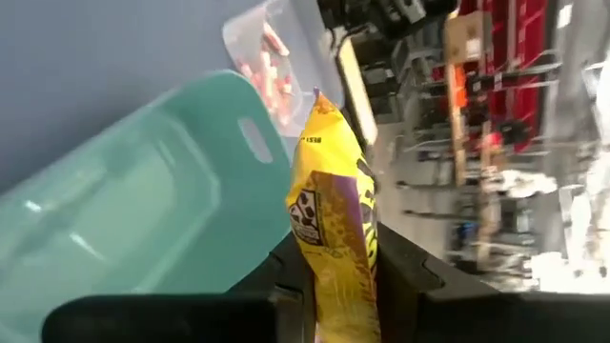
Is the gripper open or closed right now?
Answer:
It's closed on a shiny wrapper.
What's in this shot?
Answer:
A wrist-camera view of a dark gripper with a shiny yellow and purple packet, above a teal-green bin, with a small clear container and a blurry, cluttered background.
Depth comparison between the green bin located at (142,219) and the yellow packet located at (335,250): which is farther?
Answer:
The green bin.
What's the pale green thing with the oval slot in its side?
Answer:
A plastic bin
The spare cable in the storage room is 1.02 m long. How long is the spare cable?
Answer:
The spare cable is 1.02 m long.
